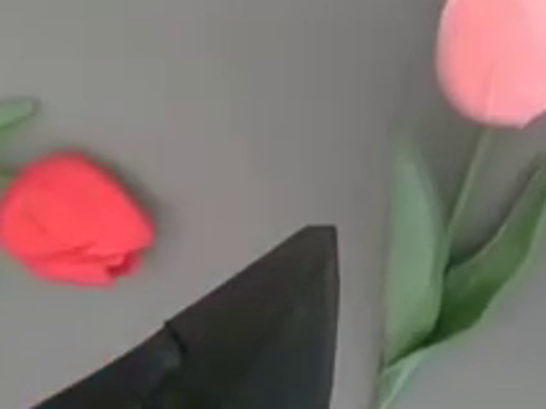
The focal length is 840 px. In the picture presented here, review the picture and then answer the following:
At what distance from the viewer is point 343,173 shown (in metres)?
0.25

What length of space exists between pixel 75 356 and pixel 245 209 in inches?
3.71

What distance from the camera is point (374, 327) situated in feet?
0.91

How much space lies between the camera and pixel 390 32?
0.742 feet

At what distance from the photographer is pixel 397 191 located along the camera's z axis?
0.746 feet

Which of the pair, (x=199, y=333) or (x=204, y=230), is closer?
(x=199, y=333)

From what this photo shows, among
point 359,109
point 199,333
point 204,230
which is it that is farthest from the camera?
point 204,230

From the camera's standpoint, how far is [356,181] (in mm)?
253

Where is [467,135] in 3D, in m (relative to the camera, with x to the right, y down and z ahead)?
(0.056, -0.020, 0.235)

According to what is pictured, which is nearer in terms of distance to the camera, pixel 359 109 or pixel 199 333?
pixel 199 333

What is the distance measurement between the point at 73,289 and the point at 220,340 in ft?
0.78

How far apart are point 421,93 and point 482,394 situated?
11.1 cm

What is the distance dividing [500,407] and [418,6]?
0.14m

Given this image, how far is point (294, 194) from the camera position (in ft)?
0.85

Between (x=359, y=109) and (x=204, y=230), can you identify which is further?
(x=204, y=230)

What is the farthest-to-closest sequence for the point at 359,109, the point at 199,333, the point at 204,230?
the point at 204,230 > the point at 359,109 > the point at 199,333

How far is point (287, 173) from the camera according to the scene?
0.845ft

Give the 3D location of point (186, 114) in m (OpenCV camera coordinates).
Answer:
(-0.025, -0.027, 0.256)

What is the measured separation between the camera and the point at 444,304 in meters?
0.26

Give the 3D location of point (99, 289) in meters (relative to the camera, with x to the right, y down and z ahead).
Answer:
(-0.057, 0.028, 0.300)

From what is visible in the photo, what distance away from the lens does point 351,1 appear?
0.736 ft

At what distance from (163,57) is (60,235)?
6.2 centimetres

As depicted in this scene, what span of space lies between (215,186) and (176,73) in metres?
0.04
